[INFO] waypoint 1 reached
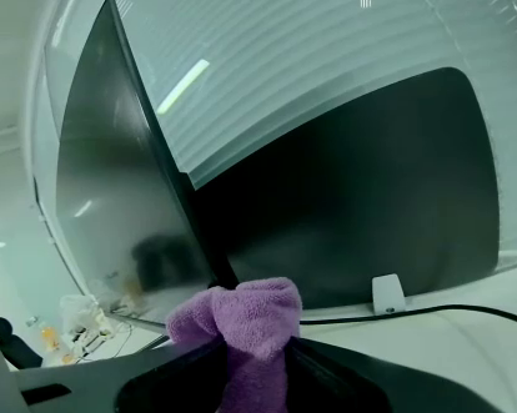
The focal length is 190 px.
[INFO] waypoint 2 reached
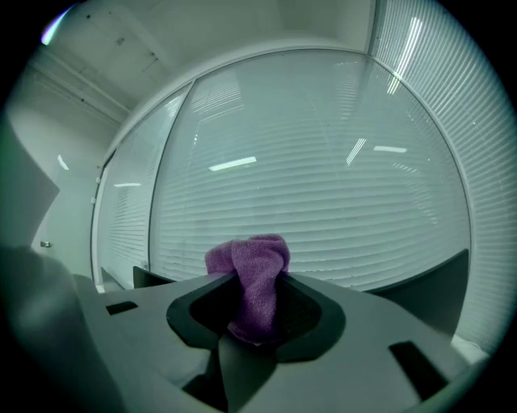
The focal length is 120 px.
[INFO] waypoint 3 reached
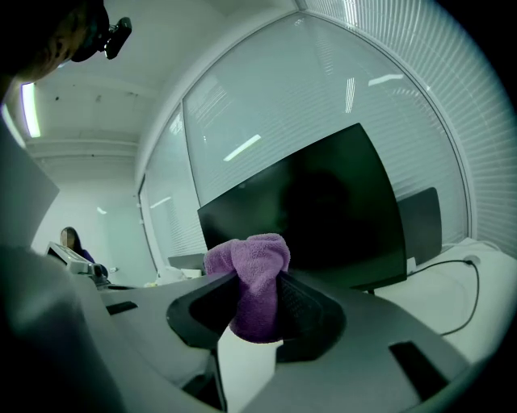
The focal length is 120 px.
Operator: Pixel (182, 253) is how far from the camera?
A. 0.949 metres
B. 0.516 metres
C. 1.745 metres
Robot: A.
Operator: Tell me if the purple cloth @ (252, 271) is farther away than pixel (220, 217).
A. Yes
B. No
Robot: B.
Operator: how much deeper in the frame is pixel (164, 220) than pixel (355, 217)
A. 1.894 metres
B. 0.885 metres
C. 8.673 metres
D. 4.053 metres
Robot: B.
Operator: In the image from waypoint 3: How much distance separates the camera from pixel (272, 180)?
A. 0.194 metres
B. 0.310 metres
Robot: B.
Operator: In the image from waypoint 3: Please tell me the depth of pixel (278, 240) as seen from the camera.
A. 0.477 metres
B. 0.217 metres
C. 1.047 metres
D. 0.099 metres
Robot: D.
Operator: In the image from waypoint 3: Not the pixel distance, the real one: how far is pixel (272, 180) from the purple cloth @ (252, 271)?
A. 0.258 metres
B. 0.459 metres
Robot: A.
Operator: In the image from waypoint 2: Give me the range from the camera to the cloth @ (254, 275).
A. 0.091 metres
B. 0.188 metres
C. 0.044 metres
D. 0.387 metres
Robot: A.
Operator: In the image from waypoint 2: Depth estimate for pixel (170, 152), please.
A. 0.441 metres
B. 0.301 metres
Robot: A.
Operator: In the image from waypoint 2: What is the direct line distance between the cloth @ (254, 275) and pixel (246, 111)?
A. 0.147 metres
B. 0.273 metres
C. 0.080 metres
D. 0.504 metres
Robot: D.
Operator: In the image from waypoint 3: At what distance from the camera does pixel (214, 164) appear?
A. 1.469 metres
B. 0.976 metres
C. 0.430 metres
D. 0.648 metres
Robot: D.
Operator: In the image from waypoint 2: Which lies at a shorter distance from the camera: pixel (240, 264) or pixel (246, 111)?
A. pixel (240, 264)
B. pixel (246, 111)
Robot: A.
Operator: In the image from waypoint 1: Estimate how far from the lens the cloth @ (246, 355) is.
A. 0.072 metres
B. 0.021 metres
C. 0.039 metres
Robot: A.
